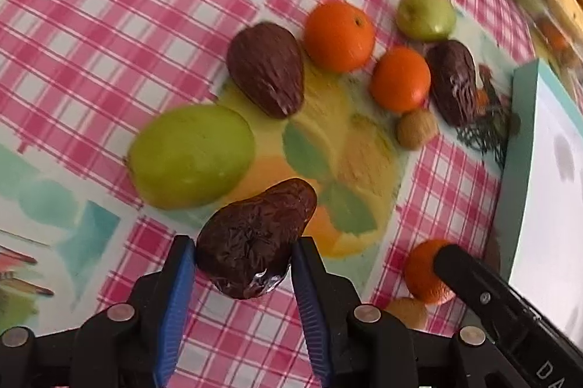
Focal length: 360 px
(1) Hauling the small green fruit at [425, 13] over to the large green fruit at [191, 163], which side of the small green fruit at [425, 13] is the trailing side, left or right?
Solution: right
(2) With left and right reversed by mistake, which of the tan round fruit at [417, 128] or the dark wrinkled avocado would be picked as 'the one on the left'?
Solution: the tan round fruit
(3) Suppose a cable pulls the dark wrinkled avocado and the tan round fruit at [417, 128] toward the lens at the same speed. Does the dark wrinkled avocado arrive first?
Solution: yes
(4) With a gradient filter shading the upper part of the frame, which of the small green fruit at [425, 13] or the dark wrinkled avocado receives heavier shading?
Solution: the small green fruit
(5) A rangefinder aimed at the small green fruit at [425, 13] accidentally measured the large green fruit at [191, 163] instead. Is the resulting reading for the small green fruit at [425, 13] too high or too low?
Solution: too low
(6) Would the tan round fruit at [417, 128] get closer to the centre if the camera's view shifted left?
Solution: no
